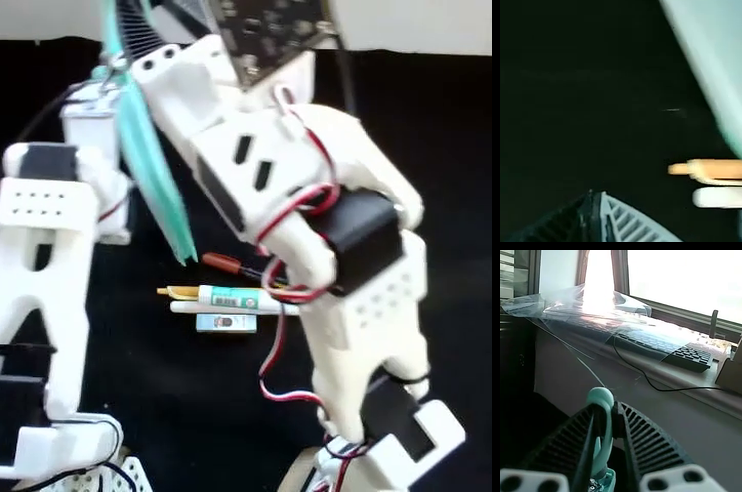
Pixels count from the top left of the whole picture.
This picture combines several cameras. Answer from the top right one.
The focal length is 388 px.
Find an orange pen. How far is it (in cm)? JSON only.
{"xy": [718, 169], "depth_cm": 21.8}
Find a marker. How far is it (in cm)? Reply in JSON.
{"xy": [731, 198], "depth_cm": 22.3}
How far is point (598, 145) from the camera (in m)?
0.218
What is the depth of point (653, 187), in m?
0.224
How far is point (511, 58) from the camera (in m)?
0.208
